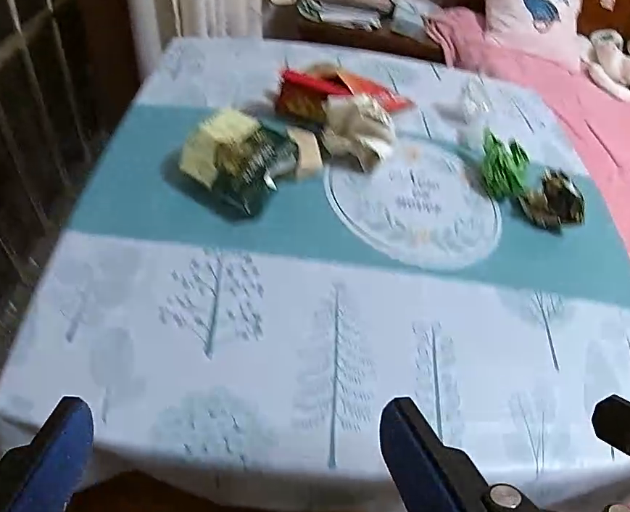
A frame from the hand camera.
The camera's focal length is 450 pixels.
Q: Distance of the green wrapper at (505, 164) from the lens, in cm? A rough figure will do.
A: Estimated at 47 centimeters.
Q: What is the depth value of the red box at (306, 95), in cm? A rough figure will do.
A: Maybe 50 centimeters.
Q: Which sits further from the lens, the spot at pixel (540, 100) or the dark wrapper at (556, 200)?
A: The spot at pixel (540, 100), I'd say.
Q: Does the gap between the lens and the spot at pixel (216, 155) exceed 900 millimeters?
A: Nope
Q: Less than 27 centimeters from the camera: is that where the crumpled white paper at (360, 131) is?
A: Nope
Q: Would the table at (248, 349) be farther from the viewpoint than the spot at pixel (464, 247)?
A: Nope
